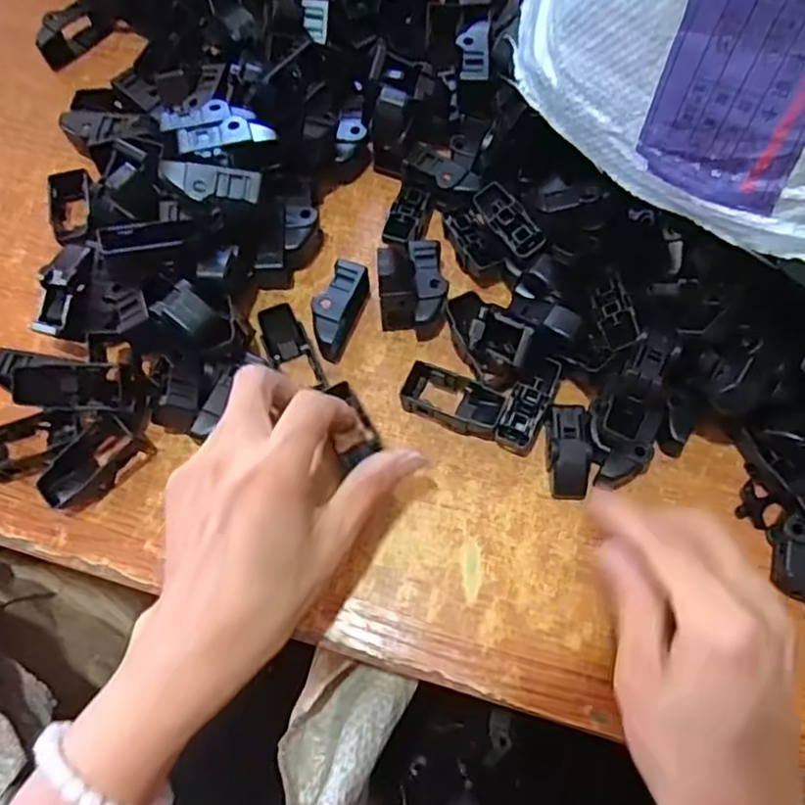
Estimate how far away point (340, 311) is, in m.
0.345
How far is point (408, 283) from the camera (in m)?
0.339
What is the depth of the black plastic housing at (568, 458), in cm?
32.6
